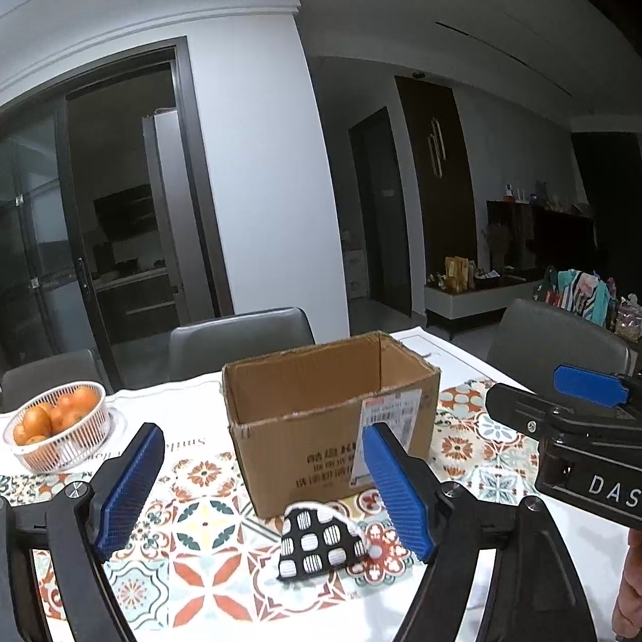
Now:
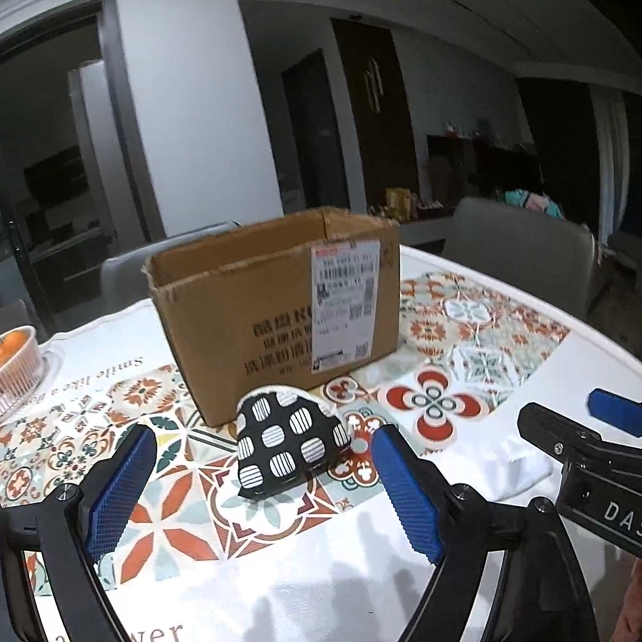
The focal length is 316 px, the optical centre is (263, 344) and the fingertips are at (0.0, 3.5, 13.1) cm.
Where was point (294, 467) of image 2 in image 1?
[321, 567]
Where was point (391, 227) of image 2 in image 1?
[431, 377]
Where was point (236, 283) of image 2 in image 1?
[298, 427]
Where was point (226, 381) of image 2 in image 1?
[279, 491]
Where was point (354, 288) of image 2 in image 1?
[394, 427]
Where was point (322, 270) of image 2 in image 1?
[369, 416]
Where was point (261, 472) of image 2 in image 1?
[295, 566]
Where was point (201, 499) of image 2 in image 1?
[246, 575]
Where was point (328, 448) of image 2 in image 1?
[348, 555]
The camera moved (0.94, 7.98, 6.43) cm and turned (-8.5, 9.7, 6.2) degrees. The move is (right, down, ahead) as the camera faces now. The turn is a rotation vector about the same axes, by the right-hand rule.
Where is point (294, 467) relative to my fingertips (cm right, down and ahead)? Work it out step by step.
Match in image 1: (321, 567)
Lens distortion: too large to triangulate
Depth ≈ 21.1 cm
Right of the camera ≈ 2.2 cm
Down from the camera ≈ 8.8 cm
From the fingertips = (right, down, depth) − fingertips = (2.2, 8.8, 21.1) − (0.0, 3.5, 13.1) = (2.2, 5.3, 8.0) cm
Between the fingers? no
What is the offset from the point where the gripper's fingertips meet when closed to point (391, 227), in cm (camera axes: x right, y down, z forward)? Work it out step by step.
Match in image 1: (431, 377)
Lens distortion: too large to triangulate
Depth ≈ 26.3 cm
Right of the camera ≈ 11.9 cm
Down from the camera ≈ -10.9 cm
From the fingertips = (right, down, depth) − fingertips = (11.9, -10.9, 26.3) − (0.0, 3.5, 13.1) = (11.9, -14.4, 13.2) cm
Between the fingers? no
